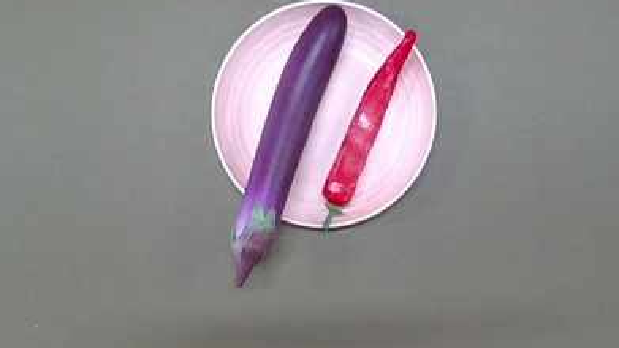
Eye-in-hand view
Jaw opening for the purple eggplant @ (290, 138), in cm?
4 cm.
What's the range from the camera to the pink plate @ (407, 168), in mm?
539 mm.
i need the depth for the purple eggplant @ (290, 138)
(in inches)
20 in.
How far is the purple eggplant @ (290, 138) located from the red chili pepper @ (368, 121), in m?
0.07 m.
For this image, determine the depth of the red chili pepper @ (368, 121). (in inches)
20 in.
